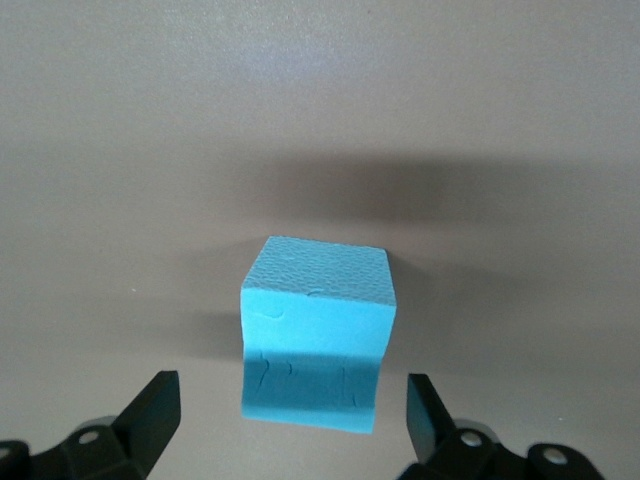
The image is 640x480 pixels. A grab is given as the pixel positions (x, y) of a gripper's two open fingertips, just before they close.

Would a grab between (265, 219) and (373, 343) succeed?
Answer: No

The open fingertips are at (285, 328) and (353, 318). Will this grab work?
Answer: No

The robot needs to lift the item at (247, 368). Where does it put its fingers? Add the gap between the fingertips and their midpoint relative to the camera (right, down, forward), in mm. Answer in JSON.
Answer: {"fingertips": [[237, 318], [399, 333]], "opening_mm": 80, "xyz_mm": [-2, 41, 189]}

